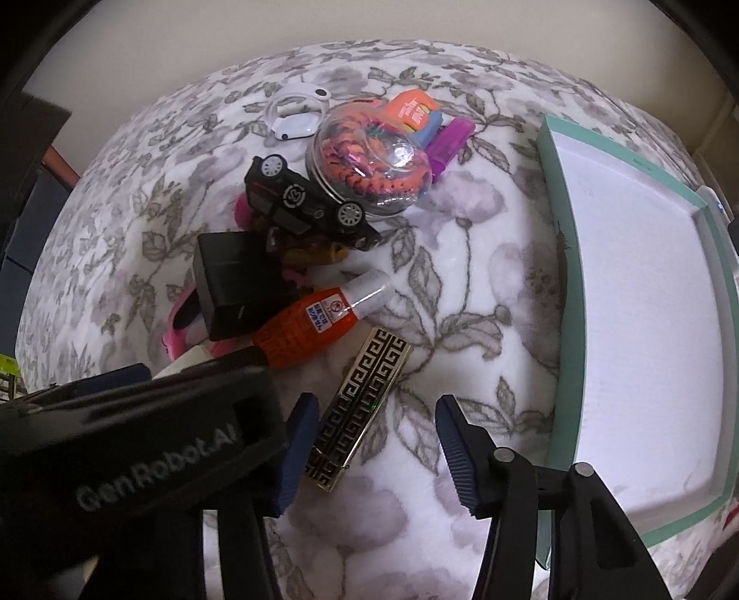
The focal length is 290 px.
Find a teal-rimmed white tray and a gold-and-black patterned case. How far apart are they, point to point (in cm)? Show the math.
Teal-rimmed white tray: at (568, 258), depth ≈ 12.3 cm
Gold-and-black patterned case: at (365, 400), depth ≈ 12.2 cm
Difference across the image ≈ 12.8 cm
Depth difference = 12.3 - 12.2 = 0.1 cm
Total distance = √(difference across the image² + depth difference²) = √(12.8² + 0.1²) = 12.8 cm
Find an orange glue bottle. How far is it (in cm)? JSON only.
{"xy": [315, 323], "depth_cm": 13.0}
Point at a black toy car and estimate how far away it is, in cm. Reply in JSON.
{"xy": [306, 206], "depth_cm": 11.0}
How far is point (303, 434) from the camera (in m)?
0.10
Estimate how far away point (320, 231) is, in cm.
11.4
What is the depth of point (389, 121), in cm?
13.3
